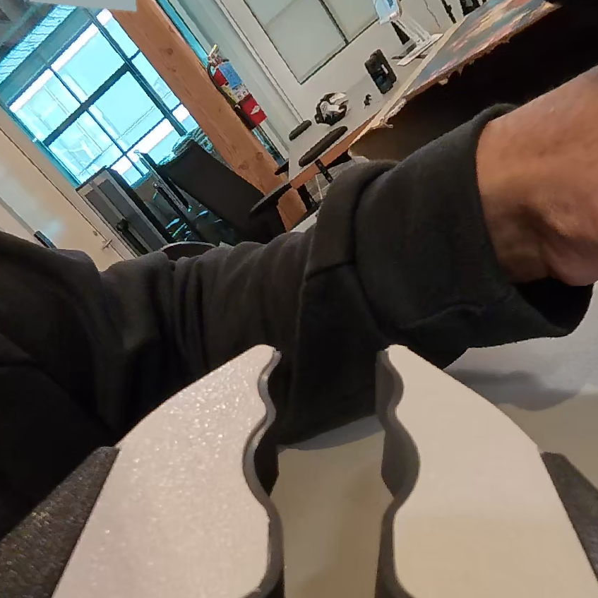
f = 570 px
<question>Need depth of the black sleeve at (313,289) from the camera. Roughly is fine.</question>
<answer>25 cm</answer>
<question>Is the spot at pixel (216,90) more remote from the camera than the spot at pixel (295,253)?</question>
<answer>Yes</answer>
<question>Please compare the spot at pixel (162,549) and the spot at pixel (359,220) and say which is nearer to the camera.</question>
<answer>The spot at pixel (162,549)</answer>
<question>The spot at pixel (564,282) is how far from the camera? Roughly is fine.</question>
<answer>20 cm</answer>
